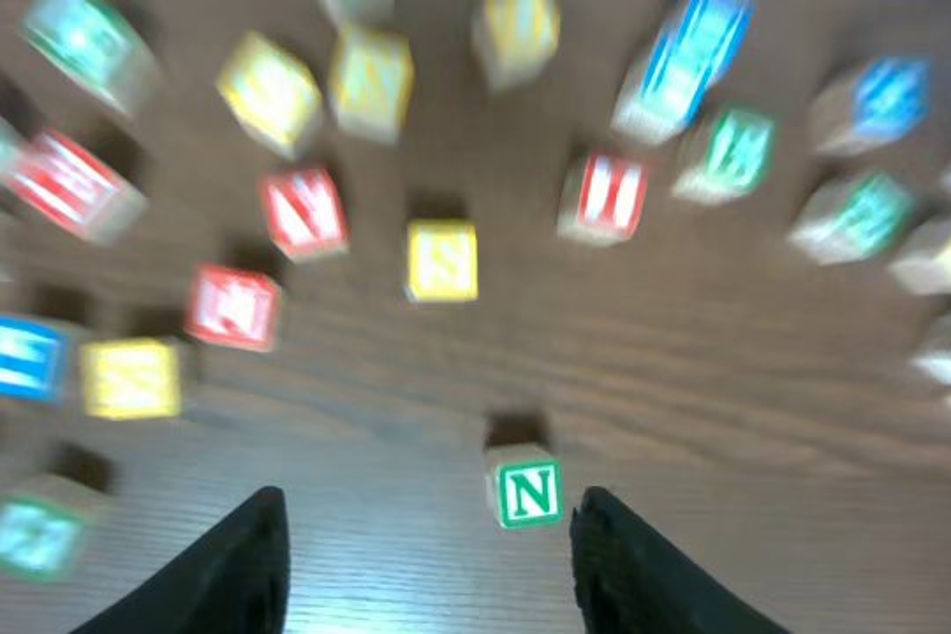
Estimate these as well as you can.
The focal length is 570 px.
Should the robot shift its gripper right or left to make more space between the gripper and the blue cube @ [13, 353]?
right
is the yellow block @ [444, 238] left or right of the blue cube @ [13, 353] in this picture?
right
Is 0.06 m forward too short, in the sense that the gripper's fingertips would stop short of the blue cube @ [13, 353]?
yes
